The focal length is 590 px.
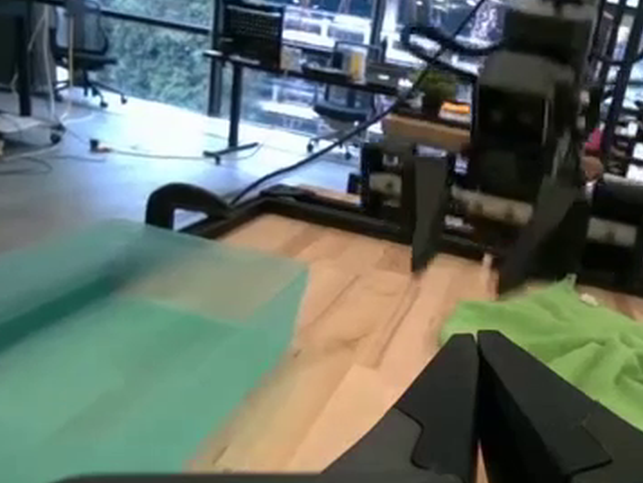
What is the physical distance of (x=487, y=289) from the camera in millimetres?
614

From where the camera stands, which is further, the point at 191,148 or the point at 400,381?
the point at 191,148

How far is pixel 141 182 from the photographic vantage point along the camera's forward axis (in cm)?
360.4

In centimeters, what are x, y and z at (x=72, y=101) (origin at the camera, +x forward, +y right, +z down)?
(438.4, -169.2, -96.4)

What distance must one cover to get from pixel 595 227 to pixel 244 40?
133.80 inches

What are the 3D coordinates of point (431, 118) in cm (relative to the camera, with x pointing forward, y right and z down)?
(168.5, 32.4, -36.0)

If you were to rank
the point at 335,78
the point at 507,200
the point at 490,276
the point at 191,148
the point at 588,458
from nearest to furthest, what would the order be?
the point at 588,458 → the point at 507,200 → the point at 490,276 → the point at 335,78 → the point at 191,148

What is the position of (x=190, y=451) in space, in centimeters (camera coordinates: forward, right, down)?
(33.8, -7.2, 11.8)

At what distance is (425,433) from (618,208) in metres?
0.312

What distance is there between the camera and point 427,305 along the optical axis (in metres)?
0.557

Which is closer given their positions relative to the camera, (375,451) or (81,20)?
(375,451)

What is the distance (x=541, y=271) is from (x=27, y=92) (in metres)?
4.427

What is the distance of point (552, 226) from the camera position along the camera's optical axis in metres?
0.297

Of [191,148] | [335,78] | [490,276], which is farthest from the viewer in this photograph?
[191,148]

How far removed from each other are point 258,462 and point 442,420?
11.38 inches

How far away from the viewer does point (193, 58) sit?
4157mm

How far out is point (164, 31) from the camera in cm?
418.3

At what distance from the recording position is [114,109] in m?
4.471

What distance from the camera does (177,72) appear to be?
4226mm

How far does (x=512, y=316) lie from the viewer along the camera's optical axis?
1.749 feet

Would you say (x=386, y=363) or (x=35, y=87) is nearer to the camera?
(x=386, y=363)

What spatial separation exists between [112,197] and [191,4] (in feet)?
5.128

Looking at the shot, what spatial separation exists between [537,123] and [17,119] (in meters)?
4.177
